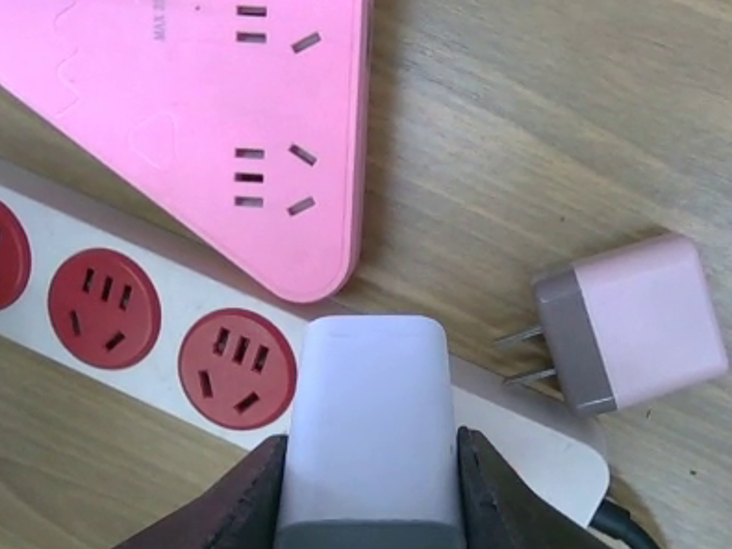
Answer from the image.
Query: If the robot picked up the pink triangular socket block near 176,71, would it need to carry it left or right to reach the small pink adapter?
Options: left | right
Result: right
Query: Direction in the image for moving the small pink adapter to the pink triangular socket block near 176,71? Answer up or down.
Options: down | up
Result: up
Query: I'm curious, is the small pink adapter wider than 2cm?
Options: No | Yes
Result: Yes
